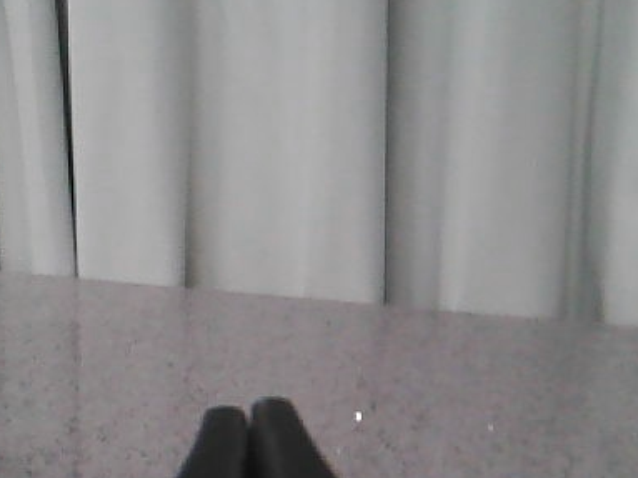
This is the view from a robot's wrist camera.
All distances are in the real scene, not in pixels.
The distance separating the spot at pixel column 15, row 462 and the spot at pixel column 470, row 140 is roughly 39.4 centimetres.
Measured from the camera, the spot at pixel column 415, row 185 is 65.0 centimetres away.
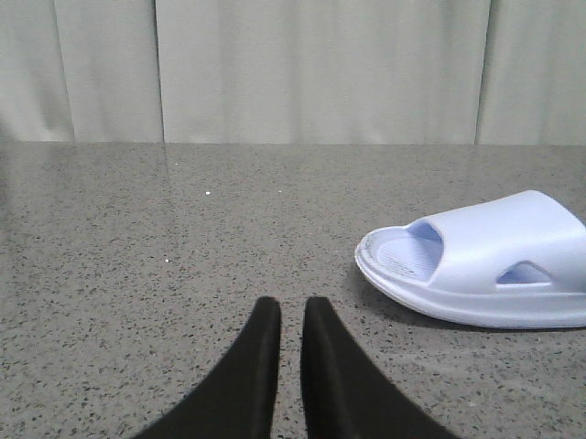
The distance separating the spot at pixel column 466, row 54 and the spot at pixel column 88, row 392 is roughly 58.1 centimetres.
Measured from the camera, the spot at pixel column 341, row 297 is 28.7 centimetres away.
